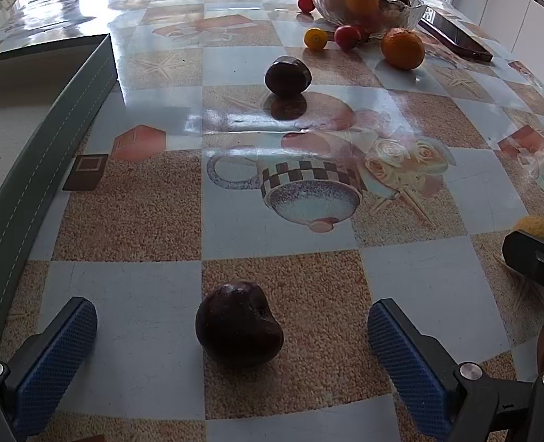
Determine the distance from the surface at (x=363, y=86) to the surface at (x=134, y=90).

0.160 m

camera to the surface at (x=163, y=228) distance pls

0.134 m

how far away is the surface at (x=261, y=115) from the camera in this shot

0.183 m

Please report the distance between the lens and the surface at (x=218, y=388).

0.098 m

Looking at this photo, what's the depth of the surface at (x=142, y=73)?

0.205 m

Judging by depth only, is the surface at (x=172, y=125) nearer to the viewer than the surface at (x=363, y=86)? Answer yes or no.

yes

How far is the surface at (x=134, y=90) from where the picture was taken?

0.191 m

